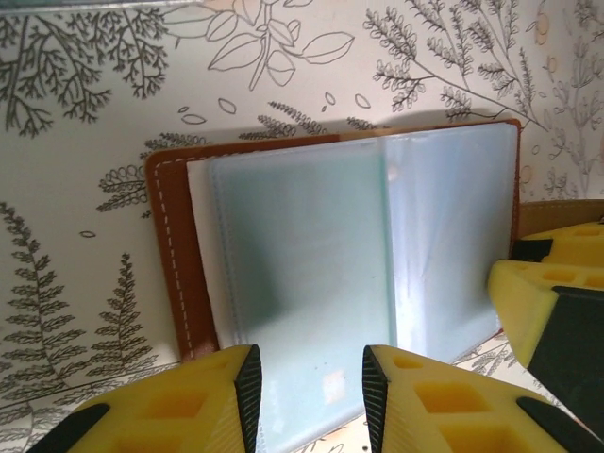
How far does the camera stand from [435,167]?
0.444 ft

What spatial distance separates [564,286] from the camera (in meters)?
0.12

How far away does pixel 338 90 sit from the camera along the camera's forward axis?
0.392 feet

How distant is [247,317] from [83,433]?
5.2cm

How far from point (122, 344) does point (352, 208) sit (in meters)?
0.08

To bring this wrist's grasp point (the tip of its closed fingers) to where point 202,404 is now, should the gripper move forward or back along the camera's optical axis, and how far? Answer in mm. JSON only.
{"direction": "back", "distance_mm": 24}

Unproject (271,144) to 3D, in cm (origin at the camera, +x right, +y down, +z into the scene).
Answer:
(-1.0, -2.4, 10.7)

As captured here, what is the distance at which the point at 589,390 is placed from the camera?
12.1cm

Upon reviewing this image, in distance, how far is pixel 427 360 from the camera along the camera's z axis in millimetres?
79

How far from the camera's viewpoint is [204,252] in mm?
98

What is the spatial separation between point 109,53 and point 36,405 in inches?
3.43

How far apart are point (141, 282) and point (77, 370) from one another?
1.04 inches

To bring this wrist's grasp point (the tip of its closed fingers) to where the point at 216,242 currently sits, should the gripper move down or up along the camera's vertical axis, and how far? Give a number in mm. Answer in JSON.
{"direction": "up", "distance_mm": 30}

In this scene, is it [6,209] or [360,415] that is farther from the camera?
[360,415]

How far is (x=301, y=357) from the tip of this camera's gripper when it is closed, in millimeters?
22

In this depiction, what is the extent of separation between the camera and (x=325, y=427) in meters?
0.12

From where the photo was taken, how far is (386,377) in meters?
0.07

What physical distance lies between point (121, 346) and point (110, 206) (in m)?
0.04

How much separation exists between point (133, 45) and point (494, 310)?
0.568 feet

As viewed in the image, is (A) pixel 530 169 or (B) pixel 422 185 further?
(A) pixel 530 169

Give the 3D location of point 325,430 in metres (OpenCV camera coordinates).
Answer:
(0.007, 0.071, 0.127)

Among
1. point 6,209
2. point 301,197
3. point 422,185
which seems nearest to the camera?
point 6,209

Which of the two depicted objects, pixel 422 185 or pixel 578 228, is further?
pixel 578 228

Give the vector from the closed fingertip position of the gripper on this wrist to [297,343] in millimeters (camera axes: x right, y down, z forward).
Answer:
(-4, 2, 20)

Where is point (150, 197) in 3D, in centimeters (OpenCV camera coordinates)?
(-4.0, -0.8, 9.4)

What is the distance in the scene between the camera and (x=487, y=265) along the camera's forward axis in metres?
0.16

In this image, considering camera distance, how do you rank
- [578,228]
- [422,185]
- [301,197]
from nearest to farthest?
[301,197] → [422,185] → [578,228]
